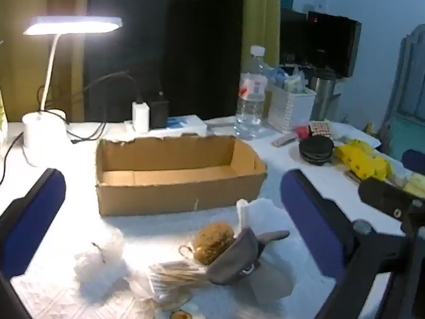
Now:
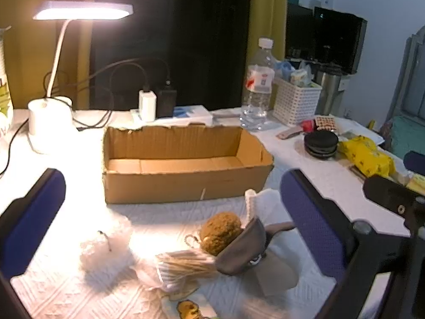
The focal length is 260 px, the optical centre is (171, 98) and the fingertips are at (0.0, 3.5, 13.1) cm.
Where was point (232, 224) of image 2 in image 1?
[224, 234]
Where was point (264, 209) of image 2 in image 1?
[256, 219]
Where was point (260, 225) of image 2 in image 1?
[251, 235]
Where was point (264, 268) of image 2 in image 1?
[258, 277]
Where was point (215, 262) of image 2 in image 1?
[206, 273]
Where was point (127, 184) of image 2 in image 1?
[120, 196]
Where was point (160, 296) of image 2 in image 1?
[153, 307]
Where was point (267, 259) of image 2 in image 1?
[261, 268]
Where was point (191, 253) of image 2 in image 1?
[183, 263]
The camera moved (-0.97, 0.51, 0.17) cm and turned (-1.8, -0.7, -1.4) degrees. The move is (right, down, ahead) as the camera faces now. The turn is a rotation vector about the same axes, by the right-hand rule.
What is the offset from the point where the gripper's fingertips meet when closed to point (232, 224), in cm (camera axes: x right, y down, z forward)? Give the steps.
In image 1: (224, 234)
Lens distortion: too large to triangulate
Depth by eye ≈ 26.7 cm
Right of the camera ≈ 7.0 cm
Down from the camera ≈ 14.4 cm
Offset = (right, down, depth) - fingertips = (7.0, 14.4, 26.7) - (0.0, 3.5, 13.1) = (7.0, 10.9, 13.6) cm
Would the fingertips close on that exact spot? no
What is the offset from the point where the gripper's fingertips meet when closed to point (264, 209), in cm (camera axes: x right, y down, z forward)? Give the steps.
In image 1: (256, 219)
Lens distortion: too large to triangulate
Depth by eye ≈ 26.2 cm
Right of the camera ≈ 10.6 cm
Down from the camera ≈ 12.6 cm
Offset = (right, down, depth) - fingertips = (10.6, 12.6, 26.2) - (0.0, 3.5, 13.1) = (10.6, 9.1, 13.1) cm
Would the fingertips close on that exact spot? no
